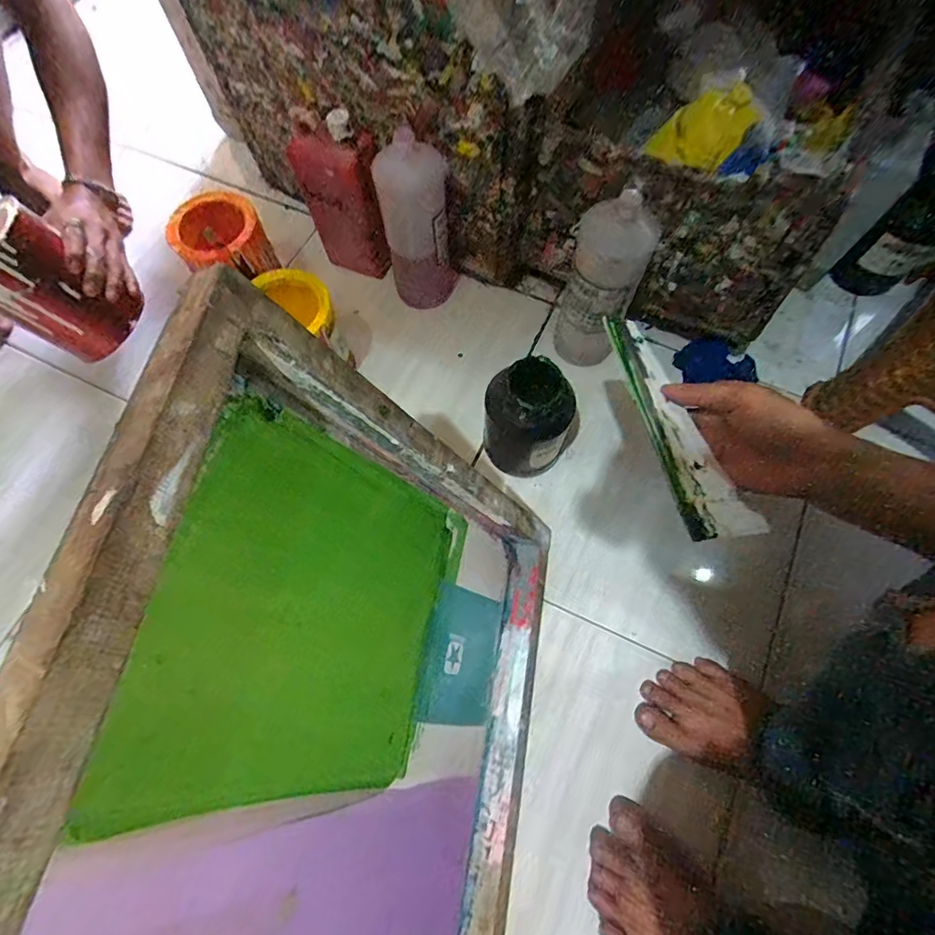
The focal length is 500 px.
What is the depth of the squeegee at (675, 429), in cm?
40.6
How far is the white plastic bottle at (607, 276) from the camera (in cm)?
58.6
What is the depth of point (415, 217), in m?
0.602
